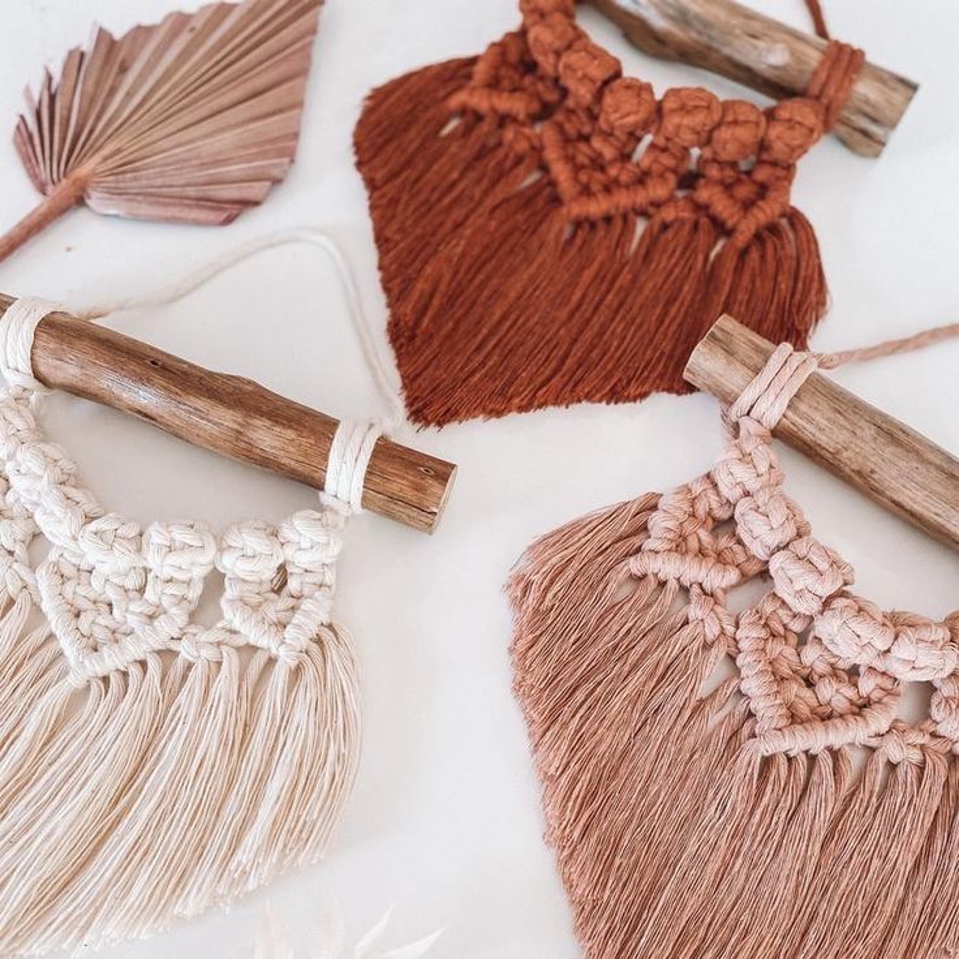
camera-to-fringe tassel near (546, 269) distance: 553 millimeters
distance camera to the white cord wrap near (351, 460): 493 millimeters
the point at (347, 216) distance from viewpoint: 562 millimeters
